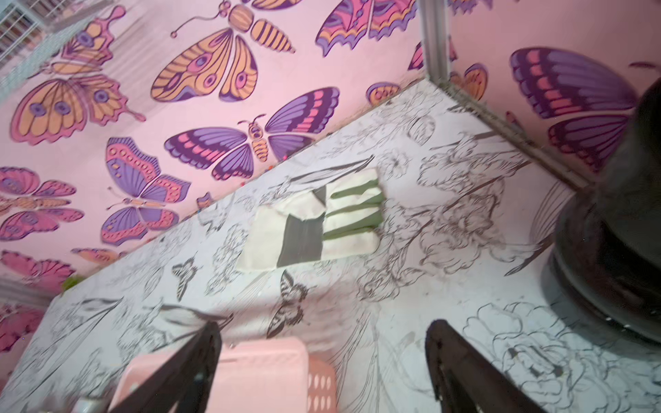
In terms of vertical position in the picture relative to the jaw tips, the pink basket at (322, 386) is further down.
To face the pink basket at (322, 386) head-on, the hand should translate 0.3 cm to the left and 15.7 cm down.
